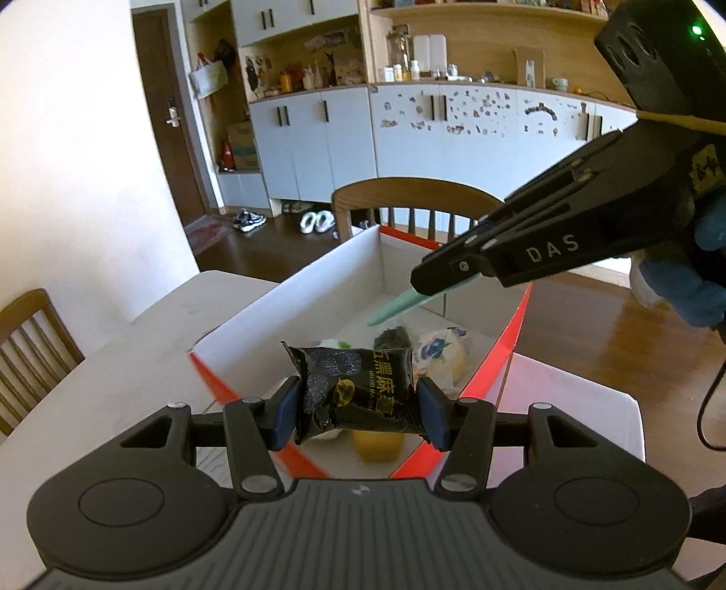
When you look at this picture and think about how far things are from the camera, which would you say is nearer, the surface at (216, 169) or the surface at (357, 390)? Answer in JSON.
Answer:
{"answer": "surface at (357, 390)"}
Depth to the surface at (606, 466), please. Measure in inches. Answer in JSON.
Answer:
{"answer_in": 2.1}
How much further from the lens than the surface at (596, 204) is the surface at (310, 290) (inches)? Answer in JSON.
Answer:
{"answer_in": 11.5}
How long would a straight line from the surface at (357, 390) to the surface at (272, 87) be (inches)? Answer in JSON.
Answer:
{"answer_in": 105.5}
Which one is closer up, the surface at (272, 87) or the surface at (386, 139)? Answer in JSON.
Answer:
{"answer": "surface at (386, 139)"}
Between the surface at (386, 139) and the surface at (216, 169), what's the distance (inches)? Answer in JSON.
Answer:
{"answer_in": 67.8}
